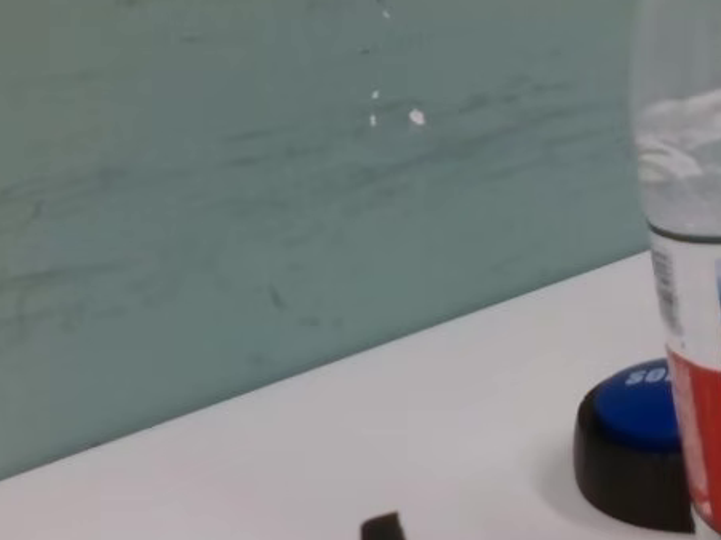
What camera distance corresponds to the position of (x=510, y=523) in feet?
1.193

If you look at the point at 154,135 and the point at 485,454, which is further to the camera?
the point at 154,135

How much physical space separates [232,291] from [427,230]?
121mm

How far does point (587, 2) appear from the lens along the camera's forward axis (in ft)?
1.880

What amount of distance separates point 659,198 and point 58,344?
356 mm

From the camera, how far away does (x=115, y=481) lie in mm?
476

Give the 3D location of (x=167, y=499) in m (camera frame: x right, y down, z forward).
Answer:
(-0.091, 0.107, 0.447)

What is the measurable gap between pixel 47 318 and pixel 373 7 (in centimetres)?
23.9

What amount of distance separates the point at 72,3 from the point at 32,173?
8.4 centimetres

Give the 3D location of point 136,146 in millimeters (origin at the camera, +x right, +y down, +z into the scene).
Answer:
(-115, -63, 500)

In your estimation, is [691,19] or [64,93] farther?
[64,93]

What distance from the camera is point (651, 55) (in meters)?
0.243

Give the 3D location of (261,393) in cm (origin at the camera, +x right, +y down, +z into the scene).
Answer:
(-5.6, 7.0, 54.0)

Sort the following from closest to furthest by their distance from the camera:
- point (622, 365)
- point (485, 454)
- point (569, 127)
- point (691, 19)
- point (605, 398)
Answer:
point (691, 19) < point (605, 398) < point (485, 454) < point (622, 365) < point (569, 127)

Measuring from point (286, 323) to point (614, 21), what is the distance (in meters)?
0.265

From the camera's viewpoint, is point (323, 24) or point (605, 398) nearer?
point (605, 398)

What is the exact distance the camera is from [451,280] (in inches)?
22.87

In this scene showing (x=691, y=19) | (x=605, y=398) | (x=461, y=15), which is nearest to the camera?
(x=691, y=19)

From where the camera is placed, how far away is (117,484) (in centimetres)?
47.2

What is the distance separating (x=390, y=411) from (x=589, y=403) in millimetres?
138

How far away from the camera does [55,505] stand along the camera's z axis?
46.8 centimetres

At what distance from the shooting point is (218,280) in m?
0.530

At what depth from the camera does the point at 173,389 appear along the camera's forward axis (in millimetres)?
534
